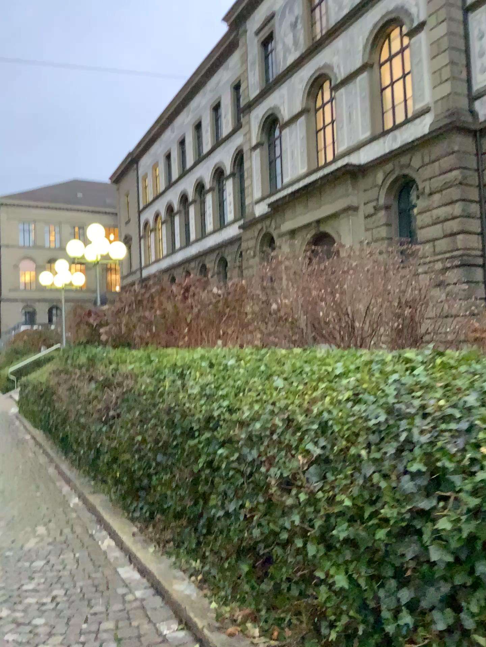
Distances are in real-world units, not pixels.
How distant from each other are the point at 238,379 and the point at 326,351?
612mm

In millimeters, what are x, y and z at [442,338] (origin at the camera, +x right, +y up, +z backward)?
(954, -106, -2543)

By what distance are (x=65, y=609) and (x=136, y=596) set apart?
406 millimetres

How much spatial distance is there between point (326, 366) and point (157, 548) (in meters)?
1.98

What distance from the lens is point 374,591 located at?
6.56 ft

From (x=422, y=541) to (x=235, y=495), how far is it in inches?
54.1

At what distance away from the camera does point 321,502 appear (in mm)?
2273

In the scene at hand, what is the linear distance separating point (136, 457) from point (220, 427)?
1549 mm

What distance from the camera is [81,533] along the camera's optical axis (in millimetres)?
4434

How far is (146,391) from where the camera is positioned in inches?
175

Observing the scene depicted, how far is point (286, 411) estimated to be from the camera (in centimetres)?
276

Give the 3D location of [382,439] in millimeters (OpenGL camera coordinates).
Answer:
(558, -491, -2133)

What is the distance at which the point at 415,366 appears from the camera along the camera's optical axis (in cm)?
245

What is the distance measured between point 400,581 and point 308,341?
1.74 meters

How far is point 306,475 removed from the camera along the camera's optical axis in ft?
7.93

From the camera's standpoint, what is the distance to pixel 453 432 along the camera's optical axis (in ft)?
6.14

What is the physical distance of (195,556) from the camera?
132 inches

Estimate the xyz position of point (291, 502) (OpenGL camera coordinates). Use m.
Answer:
(0.22, -0.85, -2.43)
